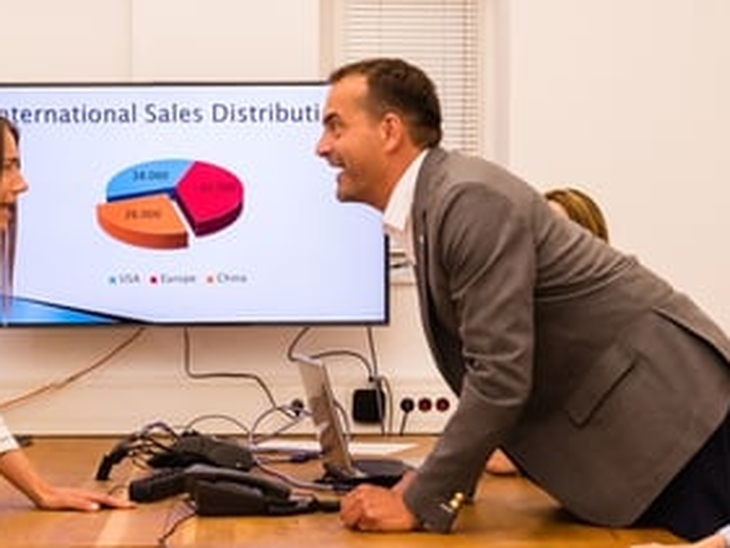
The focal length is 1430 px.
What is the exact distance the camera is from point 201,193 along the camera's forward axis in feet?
13.1

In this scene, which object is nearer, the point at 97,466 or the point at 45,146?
the point at 97,466

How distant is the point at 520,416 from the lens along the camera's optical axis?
2.42 meters

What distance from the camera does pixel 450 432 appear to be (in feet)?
7.35

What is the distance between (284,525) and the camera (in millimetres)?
2330

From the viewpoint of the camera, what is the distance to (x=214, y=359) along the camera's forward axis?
13.6 ft

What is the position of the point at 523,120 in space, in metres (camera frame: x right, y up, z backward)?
(0.46, 0.44, -4.13)

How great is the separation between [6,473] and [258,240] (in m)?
1.53

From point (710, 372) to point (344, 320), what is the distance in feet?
5.71

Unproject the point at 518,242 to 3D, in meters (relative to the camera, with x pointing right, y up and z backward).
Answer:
(0.25, 0.05, -2.29)

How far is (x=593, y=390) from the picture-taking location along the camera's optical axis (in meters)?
2.38

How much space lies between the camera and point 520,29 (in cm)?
413

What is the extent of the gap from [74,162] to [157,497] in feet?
5.36

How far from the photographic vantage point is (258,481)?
2484mm

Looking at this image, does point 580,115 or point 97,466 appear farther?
point 580,115

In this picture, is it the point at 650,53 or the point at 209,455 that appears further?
the point at 650,53

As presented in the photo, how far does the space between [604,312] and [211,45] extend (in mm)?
2019

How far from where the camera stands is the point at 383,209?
8.42 feet

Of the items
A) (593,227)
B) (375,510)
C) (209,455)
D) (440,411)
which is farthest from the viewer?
(440,411)

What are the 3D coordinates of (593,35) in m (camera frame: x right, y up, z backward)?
(0.66, 0.69, -4.15)

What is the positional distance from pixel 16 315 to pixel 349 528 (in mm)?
1986

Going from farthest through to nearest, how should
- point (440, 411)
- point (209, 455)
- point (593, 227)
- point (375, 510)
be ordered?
point (440, 411), point (593, 227), point (209, 455), point (375, 510)

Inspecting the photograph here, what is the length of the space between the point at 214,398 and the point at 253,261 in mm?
436
